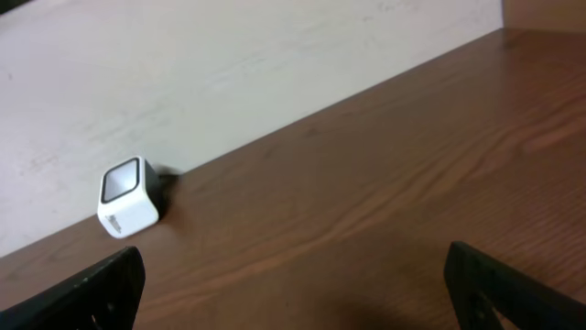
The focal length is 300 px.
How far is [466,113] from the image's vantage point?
1.373 ft

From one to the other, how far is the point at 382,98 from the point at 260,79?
235mm

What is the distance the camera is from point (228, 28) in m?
0.525

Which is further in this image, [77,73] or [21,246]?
[21,246]

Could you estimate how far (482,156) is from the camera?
34.0 centimetres

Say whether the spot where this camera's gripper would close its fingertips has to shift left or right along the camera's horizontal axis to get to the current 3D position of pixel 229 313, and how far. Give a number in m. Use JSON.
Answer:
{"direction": "left", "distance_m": 0.061}

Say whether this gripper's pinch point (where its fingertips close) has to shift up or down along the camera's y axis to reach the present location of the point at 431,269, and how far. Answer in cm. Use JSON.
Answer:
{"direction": "down", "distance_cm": 5.6}

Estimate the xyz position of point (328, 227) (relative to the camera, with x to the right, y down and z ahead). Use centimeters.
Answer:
(4.4, 7.3, 34.2)

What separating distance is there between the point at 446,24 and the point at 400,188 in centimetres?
43.4

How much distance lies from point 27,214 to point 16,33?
360 mm

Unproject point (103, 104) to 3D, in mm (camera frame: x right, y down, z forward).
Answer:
(-343, -110, 542)

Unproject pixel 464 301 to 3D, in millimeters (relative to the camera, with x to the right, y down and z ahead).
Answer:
(51, 40, 86)

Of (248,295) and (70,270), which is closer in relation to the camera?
(248,295)

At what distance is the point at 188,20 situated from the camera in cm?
50.8

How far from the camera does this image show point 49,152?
0.563 metres

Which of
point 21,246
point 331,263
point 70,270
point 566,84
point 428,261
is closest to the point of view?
point 428,261

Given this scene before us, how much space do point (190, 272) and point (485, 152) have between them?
1.255ft

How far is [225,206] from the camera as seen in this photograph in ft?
1.521

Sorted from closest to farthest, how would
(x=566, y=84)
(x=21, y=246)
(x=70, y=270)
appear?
(x=566, y=84) → (x=70, y=270) → (x=21, y=246)

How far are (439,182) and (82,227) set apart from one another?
67.1cm

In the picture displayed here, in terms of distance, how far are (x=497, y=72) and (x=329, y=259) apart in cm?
41.9

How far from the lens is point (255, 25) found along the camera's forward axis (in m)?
0.530

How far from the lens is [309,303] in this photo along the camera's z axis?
0.892 feet

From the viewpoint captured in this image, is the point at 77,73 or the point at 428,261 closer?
the point at 428,261

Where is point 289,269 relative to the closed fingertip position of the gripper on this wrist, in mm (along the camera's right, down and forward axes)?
(0, 77, 219)

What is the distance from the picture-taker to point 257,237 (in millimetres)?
376

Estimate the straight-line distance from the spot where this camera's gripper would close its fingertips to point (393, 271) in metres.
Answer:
0.205
